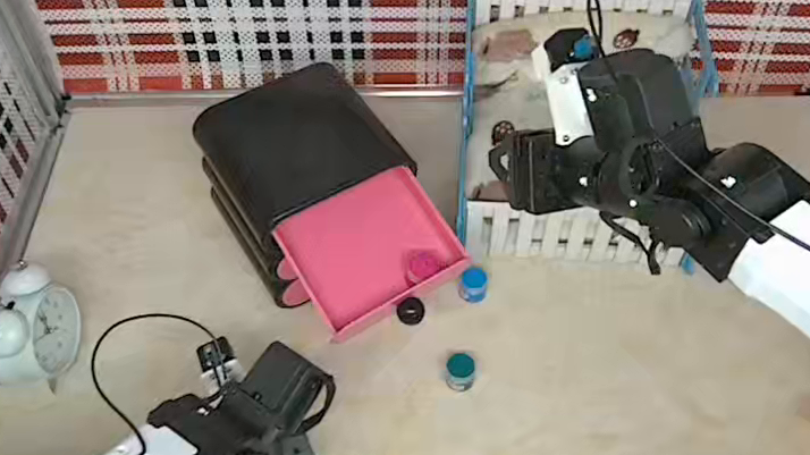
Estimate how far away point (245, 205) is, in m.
0.92
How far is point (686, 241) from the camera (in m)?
0.54
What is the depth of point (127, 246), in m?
1.07
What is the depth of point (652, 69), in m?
0.56
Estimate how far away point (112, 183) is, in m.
1.15
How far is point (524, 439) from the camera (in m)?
0.91
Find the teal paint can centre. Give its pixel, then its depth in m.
(460, 369), 0.941 m
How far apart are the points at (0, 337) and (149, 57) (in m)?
0.53
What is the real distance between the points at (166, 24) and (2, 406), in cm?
56.9
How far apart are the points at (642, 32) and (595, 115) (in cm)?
49.4
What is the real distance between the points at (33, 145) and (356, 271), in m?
0.63
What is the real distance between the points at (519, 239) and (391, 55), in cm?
38.9
